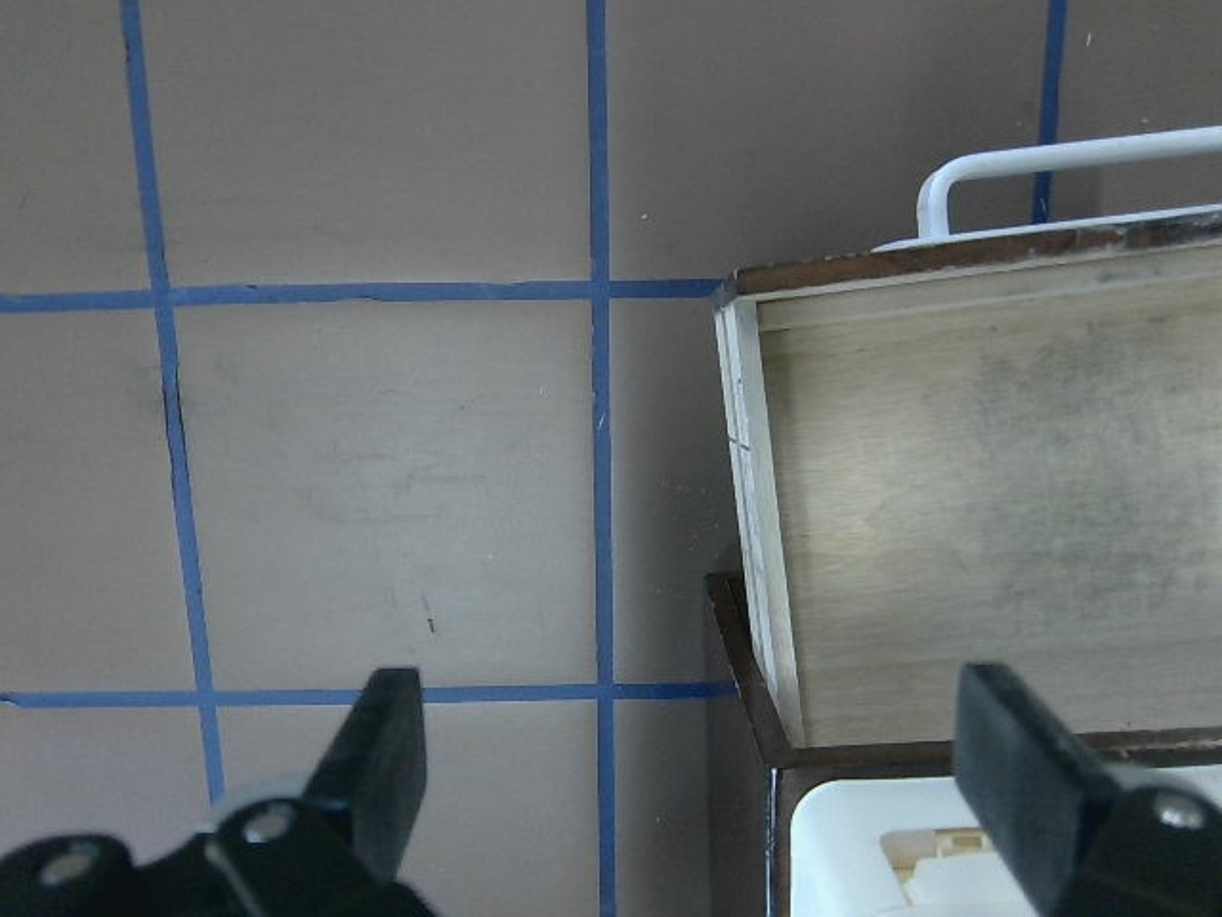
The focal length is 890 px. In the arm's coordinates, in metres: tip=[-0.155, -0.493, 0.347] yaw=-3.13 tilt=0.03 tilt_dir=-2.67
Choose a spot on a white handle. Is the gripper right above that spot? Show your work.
White handle: at (1110, 151)
Where the gripper would land: (642, 406)
Offset right in the picture ≈ 0.177 m
Offset up in the picture ≈ 0.115 m
Picture right, in the arm's axes = (cos(yaw), sin(yaw)) = (cos(-3.13), sin(-3.13)) = (-1.000, -0.012)
Picture up, in the arm's axes = (-sin(yaw), cos(yaw)) = (0.012, -1.000)
Move = offset right × picture right + offset up × picture up = 0.177 × (-1.000, -0.012) + 0.115 × (0.012, -1.000) = (-0.176, -0.117) m
Target = tip + move = (-0.155, -0.493) + (-0.176, -0.117) = (-0.331, -0.610) m
Length of the move = √((-0.176)² + (-0.117)²) = 0.211 m
Lined up (within 0.02 m)? 0.211 ≥ 0.02, so no
